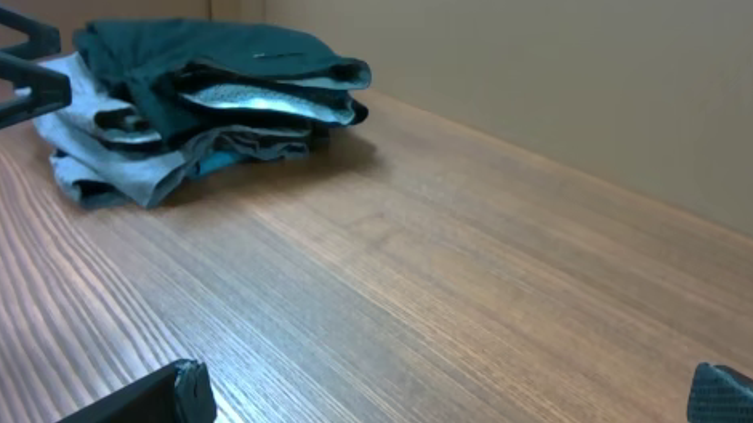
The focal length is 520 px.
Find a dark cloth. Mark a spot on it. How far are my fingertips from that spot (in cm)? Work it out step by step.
Where the fingertips would meet: at (450, 387), depth: about 9.5 cm
Dark cloth: at (170, 71), depth: about 47.3 cm
Forward = object depth - fingertip depth = 47.3 - 9.5 = 37.8 cm
Right of the fingertips: about -25.7 cm
Down from the fingertips: about -15.0 cm
Distance = sqrt(forward^2 + right^2 + down^2) = sqrt(37.8^2 + (-25.7)^2 + (-15.0)^2) = 48.1 cm
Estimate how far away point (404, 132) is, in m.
0.72
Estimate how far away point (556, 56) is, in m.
0.65
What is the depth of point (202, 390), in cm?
9.5
